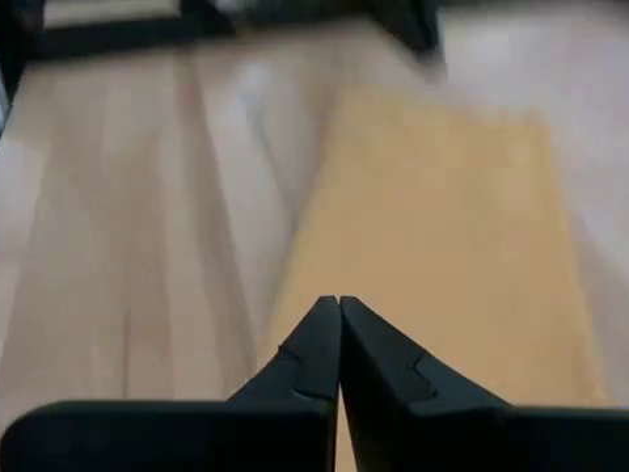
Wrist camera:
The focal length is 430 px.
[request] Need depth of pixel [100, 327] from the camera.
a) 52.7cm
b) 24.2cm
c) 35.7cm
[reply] b)
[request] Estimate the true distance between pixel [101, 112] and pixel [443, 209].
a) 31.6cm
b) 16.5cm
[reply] a)
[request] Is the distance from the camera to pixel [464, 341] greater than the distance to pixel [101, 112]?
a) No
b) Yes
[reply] a)
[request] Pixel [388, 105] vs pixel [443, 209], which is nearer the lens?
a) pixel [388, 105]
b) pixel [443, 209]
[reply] b)
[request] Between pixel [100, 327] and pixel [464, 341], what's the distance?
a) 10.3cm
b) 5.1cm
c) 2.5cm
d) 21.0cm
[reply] d)
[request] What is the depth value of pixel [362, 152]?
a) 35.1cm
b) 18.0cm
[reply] a)
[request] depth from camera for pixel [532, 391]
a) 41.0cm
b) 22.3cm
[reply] b)
